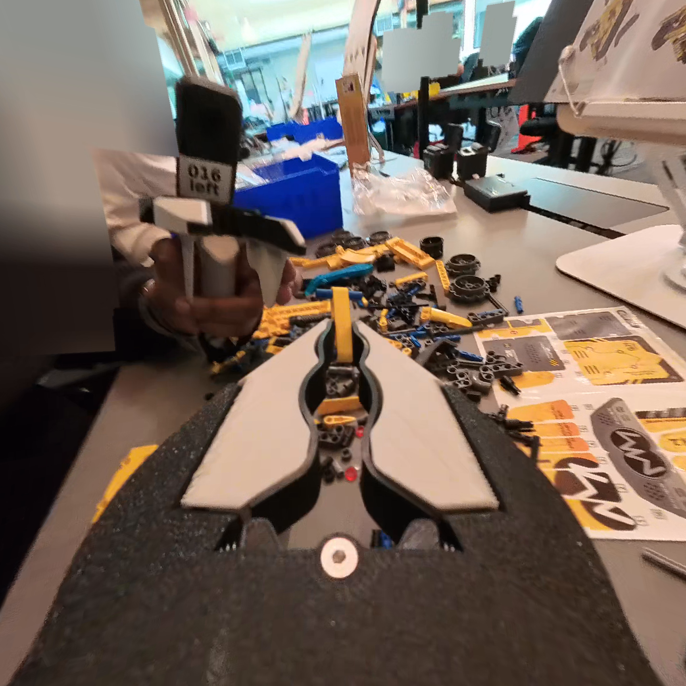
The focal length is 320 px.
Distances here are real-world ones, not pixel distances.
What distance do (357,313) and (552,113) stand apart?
2.801 meters

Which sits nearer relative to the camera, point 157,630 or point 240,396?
point 157,630

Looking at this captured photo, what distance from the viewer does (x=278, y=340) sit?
1.078 feet

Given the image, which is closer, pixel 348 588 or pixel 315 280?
pixel 348 588

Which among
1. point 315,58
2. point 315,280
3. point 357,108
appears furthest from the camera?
point 315,58

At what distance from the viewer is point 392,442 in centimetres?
7.6

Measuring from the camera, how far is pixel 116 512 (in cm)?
6.1

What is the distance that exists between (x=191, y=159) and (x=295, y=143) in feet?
6.810

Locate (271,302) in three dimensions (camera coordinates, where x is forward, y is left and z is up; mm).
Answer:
(220, 48, 27)

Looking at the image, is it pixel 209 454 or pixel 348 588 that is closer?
pixel 348 588

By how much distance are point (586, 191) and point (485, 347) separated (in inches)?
16.62

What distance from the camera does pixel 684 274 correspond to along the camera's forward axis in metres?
0.281

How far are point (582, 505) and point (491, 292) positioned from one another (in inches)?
8.76

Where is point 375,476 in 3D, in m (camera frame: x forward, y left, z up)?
(0.069, -0.007, -0.030)

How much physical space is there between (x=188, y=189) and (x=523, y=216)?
1.468ft

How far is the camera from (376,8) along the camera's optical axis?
1015mm

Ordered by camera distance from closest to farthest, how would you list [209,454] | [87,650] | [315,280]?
[87,650] < [209,454] < [315,280]

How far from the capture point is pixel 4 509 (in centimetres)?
22.0

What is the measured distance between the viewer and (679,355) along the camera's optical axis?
22.6 cm

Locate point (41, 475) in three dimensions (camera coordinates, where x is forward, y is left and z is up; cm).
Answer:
(24.7, 23.2, -10.3)

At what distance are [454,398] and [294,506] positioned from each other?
52mm

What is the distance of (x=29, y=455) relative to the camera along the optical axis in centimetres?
25.0

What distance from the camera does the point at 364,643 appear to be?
0.041m
